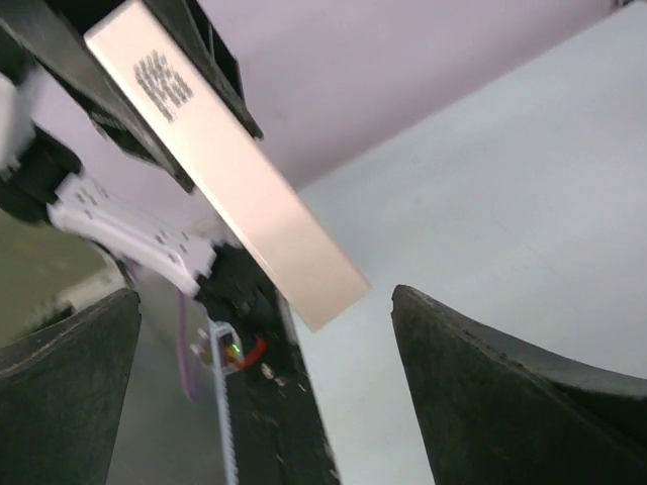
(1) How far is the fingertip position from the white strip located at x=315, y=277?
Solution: 0.9 in
